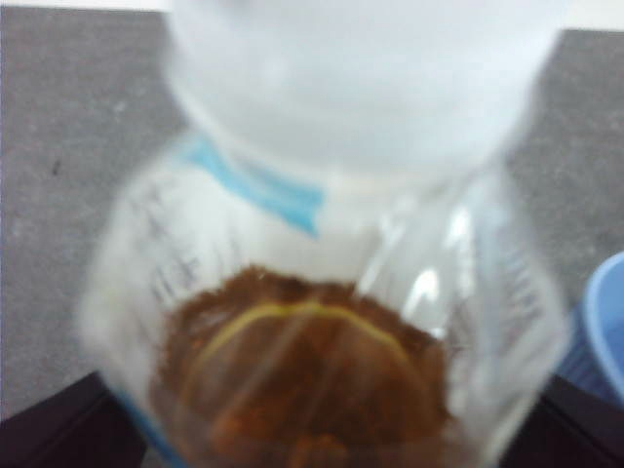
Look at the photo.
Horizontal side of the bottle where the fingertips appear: right
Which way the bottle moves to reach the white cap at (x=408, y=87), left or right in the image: right.
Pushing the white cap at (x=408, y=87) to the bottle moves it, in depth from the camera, closer
